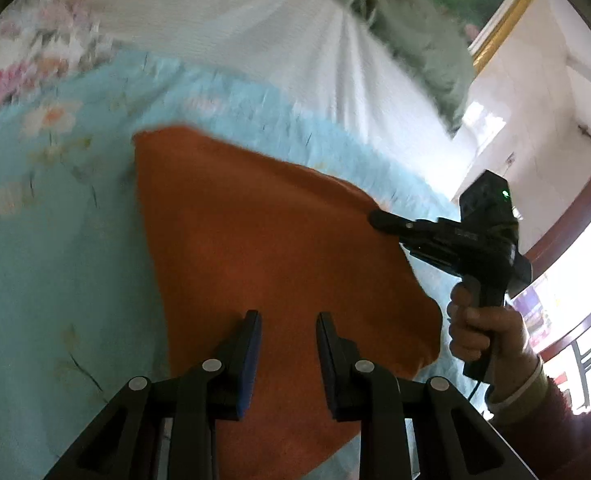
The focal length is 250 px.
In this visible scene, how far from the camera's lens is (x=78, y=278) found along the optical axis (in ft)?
0.411

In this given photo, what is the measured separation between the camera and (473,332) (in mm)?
196

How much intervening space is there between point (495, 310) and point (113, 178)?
395 millimetres

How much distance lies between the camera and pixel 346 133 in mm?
615

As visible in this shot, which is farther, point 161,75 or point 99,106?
point 161,75

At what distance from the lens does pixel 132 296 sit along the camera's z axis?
0.144 m

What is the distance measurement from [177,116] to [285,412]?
1.213 ft

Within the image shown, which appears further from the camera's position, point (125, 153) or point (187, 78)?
point (187, 78)

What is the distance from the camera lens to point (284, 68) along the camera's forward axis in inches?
18.60

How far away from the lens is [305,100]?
545mm

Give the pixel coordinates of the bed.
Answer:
(51, 265)

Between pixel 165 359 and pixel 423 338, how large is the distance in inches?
8.06

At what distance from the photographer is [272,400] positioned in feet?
0.395

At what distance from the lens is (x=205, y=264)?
137 millimetres

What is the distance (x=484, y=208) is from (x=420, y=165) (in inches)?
26.16

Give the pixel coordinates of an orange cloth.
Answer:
[279,265]

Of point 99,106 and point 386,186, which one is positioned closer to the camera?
point 99,106

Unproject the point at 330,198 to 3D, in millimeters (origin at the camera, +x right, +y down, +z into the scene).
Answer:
(36, -42, 254)

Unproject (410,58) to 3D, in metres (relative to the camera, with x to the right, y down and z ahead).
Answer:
(0.318, -0.507, 0.507)

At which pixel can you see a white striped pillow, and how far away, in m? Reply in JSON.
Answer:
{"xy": [279, 49], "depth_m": 0.432}
